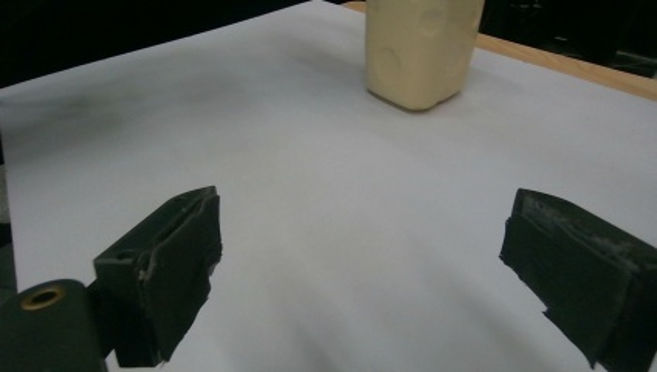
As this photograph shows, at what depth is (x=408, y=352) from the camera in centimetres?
16.6

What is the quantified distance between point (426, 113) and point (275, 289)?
0.716ft

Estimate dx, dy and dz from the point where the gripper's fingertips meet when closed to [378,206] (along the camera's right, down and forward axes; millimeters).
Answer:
(27, 8, 125)

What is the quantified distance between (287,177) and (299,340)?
0.128 metres

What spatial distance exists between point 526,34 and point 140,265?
192.9 cm

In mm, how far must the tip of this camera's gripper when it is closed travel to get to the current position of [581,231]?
62

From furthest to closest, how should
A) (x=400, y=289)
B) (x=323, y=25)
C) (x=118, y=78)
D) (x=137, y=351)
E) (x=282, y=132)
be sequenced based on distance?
(x=323, y=25)
(x=118, y=78)
(x=282, y=132)
(x=400, y=289)
(x=137, y=351)

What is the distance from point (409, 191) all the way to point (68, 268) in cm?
23.5

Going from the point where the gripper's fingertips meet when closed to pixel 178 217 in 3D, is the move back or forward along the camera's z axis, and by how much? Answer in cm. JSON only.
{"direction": "back", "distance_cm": 3.9}

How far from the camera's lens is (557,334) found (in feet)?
0.548

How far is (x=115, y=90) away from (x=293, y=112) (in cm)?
23.4

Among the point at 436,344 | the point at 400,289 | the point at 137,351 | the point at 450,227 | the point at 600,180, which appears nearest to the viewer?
the point at 137,351

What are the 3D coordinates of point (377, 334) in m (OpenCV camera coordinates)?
(0.025, 0.077, 0.173)

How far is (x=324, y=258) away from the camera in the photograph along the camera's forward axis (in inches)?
8.25

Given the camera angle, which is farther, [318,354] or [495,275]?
[495,275]

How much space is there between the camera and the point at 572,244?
0.067m

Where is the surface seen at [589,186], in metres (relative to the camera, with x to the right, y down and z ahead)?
(0.187, 0.001, 0.239)

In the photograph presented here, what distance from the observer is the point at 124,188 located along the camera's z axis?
270 mm

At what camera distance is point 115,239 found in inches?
9.08

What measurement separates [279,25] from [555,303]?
21.71 inches

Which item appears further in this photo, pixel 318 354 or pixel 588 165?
pixel 588 165

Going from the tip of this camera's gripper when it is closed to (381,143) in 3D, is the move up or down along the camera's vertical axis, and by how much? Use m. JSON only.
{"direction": "up", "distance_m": 0.043}

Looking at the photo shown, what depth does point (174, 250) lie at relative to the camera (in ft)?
0.226

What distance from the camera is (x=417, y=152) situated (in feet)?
0.915

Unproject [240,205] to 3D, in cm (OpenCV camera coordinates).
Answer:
(-6.4, 1.5, 24.8)

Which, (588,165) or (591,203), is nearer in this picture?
(591,203)

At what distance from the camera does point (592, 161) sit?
0.258 metres
